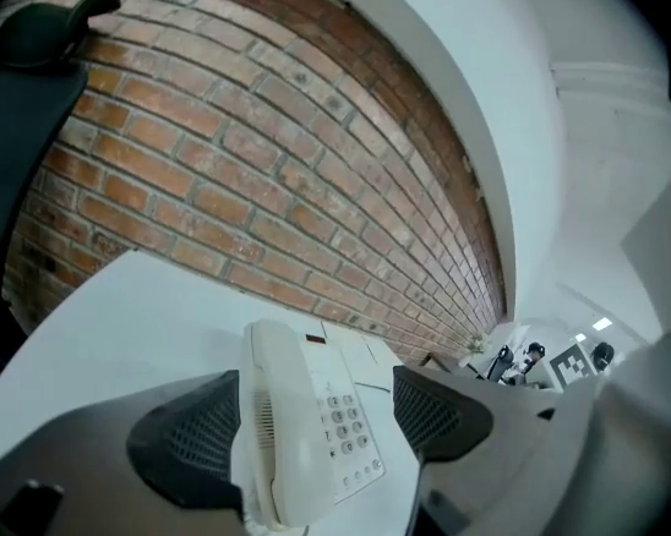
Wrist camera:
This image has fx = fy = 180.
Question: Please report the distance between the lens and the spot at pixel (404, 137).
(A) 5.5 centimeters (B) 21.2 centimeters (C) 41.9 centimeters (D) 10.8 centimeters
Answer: (C)

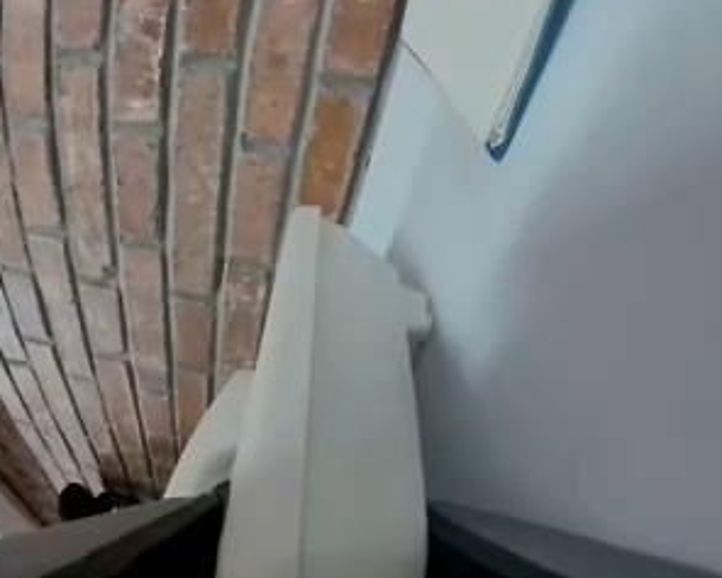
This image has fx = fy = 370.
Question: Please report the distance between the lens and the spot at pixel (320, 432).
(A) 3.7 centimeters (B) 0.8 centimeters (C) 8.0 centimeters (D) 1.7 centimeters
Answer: (C)

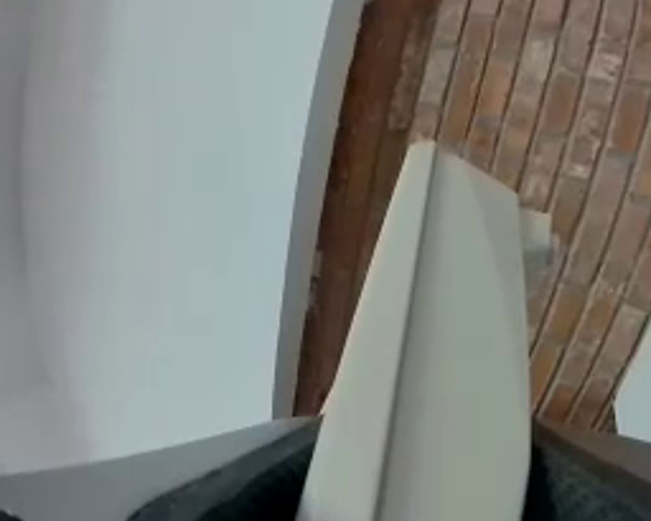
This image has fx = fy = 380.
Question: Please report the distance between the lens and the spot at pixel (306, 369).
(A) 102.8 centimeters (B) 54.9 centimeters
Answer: (A)

